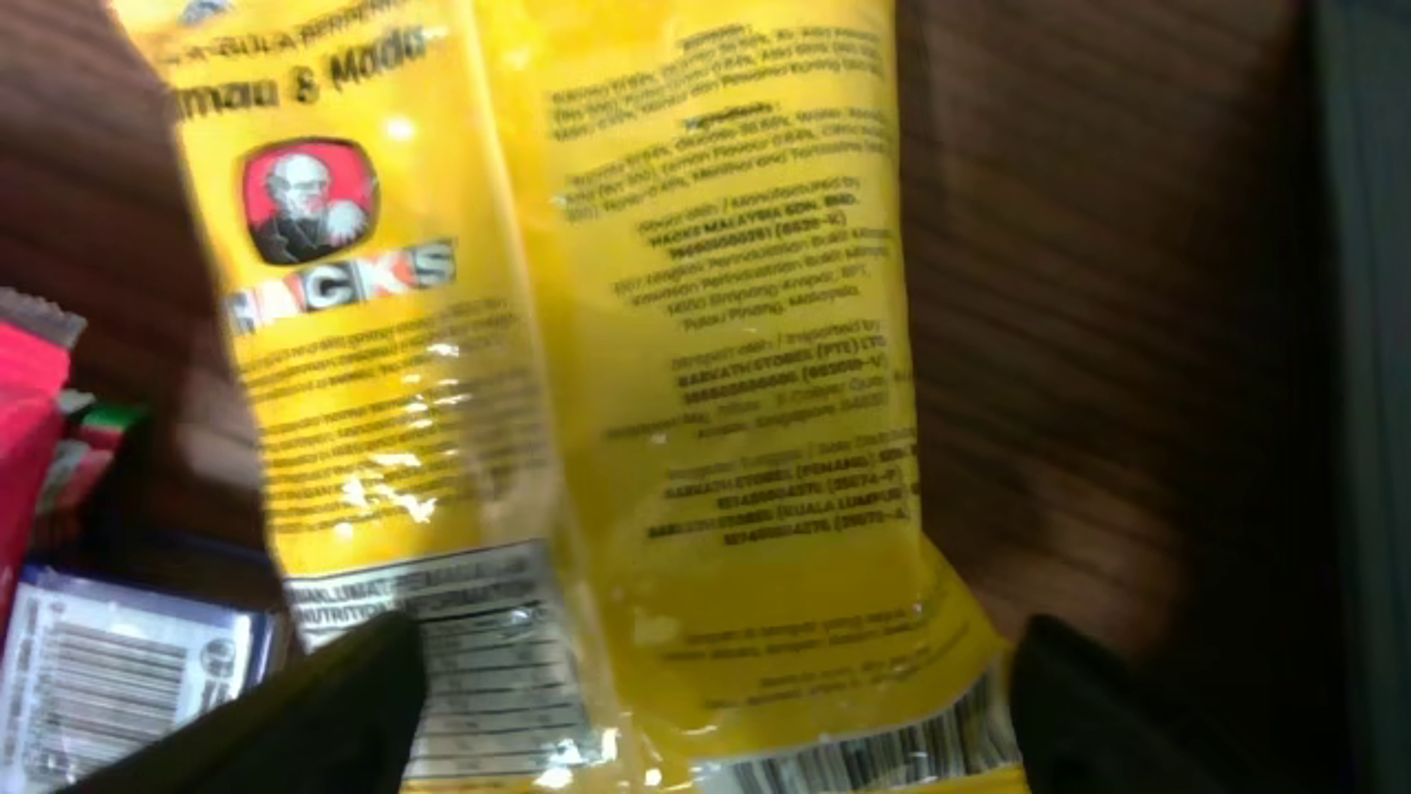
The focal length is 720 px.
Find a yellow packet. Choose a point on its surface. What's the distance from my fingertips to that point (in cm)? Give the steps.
Where the fingertips would meet: pixel (704, 652), depth ≈ 9.5 cm
Yellow packet: pixel (545, 197), depth ≈ 8.7 cm
Forward = object depth - fingertip depth = 8.7 - 9.5 = -0.8 cm
Right of the fingertips ≈ -1.9 cm
Down from the fingertips ≈ -5.8 cm
Distance = √(forward² + right² + down²) = √((-0.8)² + (-1.9)² + (-5.8)²) = 6.2 cm
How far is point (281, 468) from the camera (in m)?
0.092
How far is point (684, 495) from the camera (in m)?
0.085
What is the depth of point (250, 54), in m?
0.091
